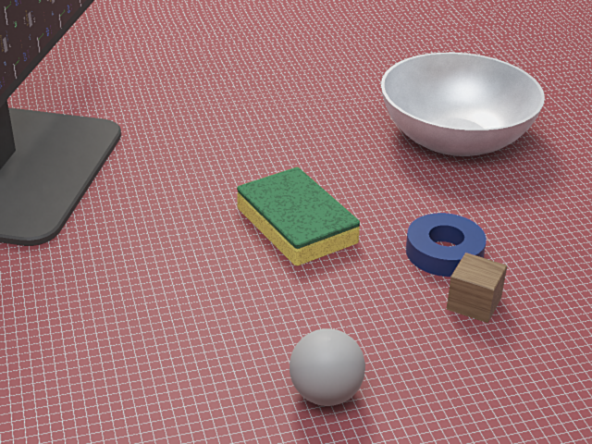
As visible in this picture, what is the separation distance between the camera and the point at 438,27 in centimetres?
129.4

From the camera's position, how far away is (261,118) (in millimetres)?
1094

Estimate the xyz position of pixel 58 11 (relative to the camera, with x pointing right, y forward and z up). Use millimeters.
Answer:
(-249, 1049, 221)

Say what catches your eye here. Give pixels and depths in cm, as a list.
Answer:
- ball (326, 367): 71.4 cm
- cube (476, 287): 81.3 cm

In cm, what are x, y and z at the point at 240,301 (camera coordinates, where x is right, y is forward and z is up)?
(-4.7, 84.5, -6.7)

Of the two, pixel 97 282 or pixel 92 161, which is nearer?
pixel 97 282

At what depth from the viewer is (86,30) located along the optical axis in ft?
4.151

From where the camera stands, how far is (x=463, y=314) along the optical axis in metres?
0.835

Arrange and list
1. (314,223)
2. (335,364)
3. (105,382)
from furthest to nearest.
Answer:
(314,223), (105,382), (335,364)

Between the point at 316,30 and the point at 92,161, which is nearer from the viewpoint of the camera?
the point at 92,161

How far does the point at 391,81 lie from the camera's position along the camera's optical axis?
1.072 meters

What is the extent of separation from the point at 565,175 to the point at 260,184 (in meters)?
0.316

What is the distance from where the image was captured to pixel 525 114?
3.456 ft

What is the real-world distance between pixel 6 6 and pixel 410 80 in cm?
43.2

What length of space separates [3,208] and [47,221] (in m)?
0.049

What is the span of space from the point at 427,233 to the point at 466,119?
242mm

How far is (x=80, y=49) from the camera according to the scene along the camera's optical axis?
122.1 cm

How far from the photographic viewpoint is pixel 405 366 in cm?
78.5
